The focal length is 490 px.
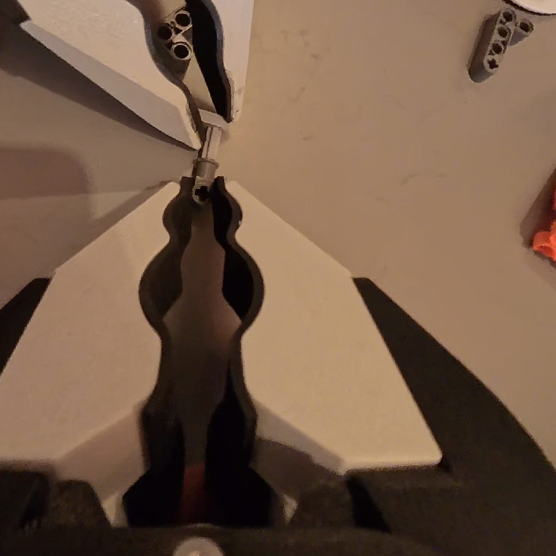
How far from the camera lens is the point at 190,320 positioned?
0.148 meters

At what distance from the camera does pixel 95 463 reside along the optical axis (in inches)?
2.56

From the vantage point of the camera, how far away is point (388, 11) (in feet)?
0.608

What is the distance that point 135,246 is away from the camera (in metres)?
0.099

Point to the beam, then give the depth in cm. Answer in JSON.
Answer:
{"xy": [176, 38], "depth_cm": 14.6}

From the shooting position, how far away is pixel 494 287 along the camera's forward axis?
0.189 metres

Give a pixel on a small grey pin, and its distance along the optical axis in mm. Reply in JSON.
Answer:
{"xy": [206, 162], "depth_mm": 147}

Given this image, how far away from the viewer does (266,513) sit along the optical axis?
15.0 centimetres

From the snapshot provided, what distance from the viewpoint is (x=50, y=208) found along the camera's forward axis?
13.5 centimetres

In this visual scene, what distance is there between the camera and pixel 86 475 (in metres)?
0.064
